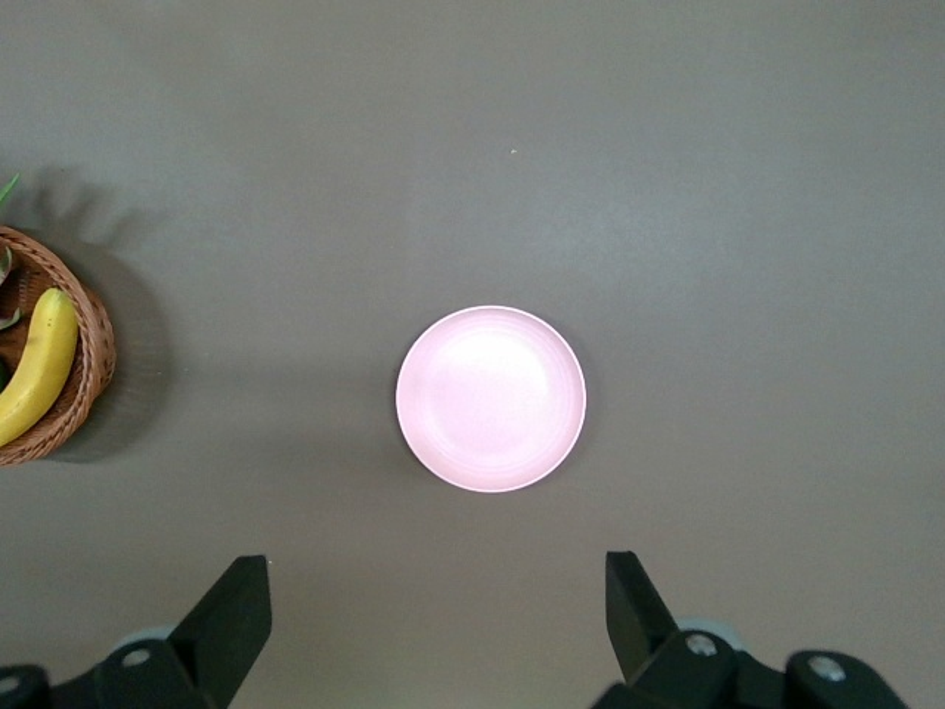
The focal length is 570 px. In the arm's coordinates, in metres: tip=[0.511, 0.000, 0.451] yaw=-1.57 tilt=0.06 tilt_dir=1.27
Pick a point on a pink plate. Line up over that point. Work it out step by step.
Pink plate: at (489, 398)
Spot straight below the gripper: (487, 372)
Offset right in the image ≈ 0.002 m
Offset up in the image ≈ -0.027 m
Image right, in the arm's axes = (cos(yaw), sin(yaw)) = (cos(-1.57), sin(-1.57)) = (0.001, -1.000)
Image up, in the arm's axes = (-sin(yaw), cos(yaw)) = (1.000, 0.001)
Move = offset right × image right + offset up × image up = 0.002 × (0.001, -1.000) + (-0.027) × (1.000, 0.001) = (-0.027, -0.002) m
Target = tip + move = (0.511, 0.000) + (-0.027, -0.002) = (0.484, -0.002) m
Distance to move = √((-0.027)² + (-0.002)²) = 0.027 m
Lined up before moving (within 0.02 m)? 0.027 ≥ 0.02, so no
